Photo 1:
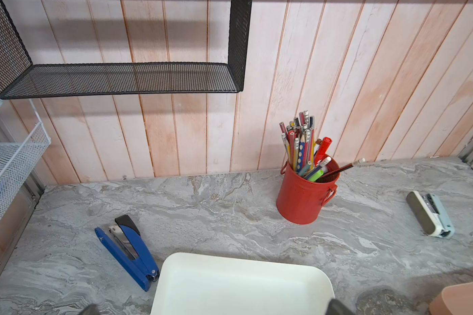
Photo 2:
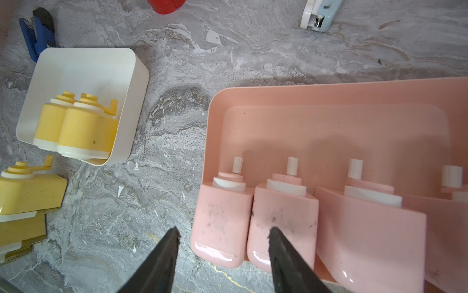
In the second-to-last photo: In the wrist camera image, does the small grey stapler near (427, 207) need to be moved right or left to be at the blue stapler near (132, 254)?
Left.
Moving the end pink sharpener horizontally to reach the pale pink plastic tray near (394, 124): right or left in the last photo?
Right.
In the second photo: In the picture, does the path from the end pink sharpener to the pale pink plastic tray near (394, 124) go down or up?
Up.
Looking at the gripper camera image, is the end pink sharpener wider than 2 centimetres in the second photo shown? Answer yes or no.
Yes.
